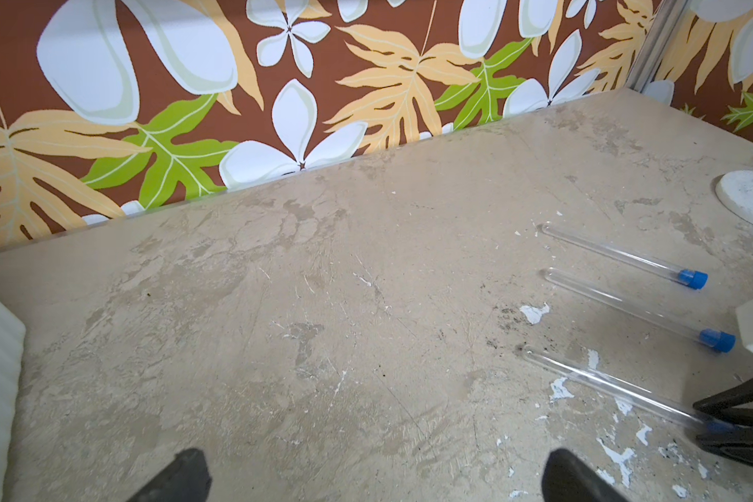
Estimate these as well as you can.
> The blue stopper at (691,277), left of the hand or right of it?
Right for the blue stopper at (691,277).
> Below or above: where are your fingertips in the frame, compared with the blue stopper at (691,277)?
In the frame, the fingertips are below the blue stopper at (691,277).
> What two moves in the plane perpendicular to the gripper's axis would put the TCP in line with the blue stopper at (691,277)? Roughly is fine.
Go 0.32 meters right and 0.07 meters down.
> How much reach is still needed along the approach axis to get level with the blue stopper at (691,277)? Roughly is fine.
0.25 meters or so.
